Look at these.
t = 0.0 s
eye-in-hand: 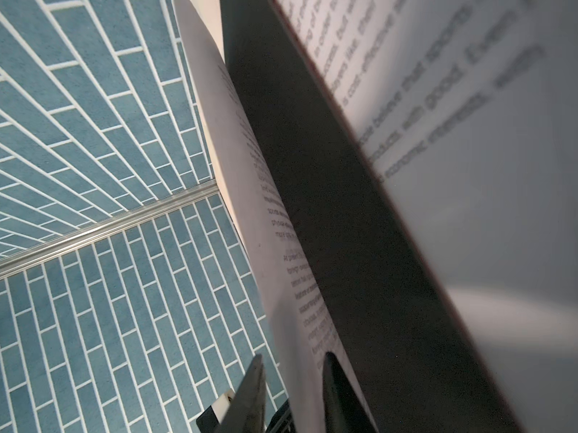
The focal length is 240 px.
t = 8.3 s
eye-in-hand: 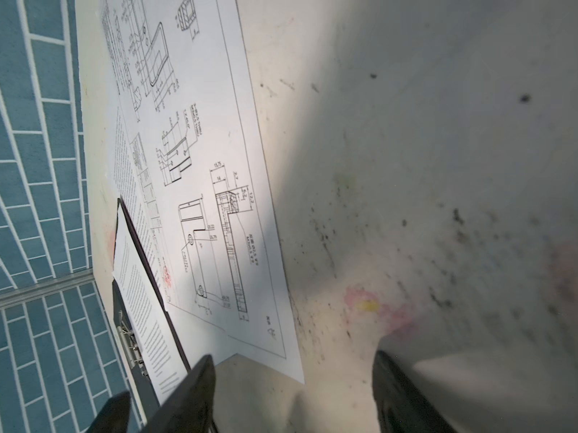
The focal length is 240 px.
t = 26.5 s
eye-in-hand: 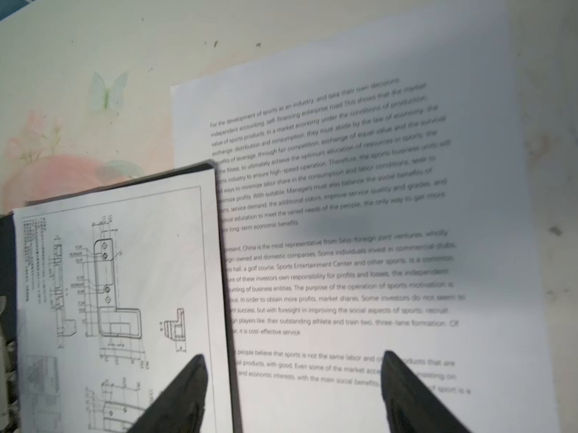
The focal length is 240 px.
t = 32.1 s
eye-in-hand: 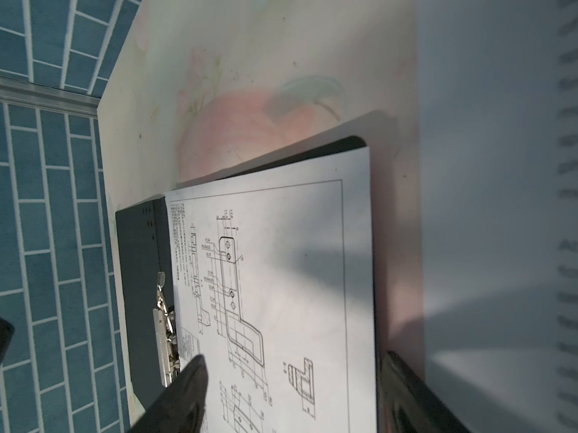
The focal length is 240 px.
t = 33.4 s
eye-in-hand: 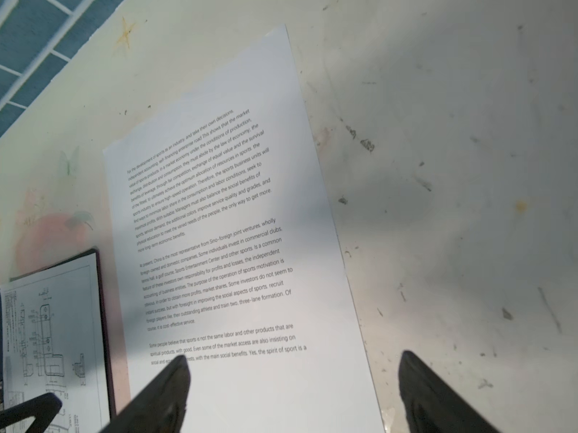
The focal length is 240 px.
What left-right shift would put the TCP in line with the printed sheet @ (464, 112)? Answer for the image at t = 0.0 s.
right: 35 millimeters
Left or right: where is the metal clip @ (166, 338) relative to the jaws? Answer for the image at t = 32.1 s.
left
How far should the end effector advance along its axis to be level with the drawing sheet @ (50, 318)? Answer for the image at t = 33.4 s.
approximately 137 millimeters
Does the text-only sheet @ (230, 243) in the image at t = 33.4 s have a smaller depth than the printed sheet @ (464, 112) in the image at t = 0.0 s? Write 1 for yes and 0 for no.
0
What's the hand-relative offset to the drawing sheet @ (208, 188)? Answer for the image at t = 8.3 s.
left: 52 millimeters; up: 37 millimeters; forward: 91 millimeters
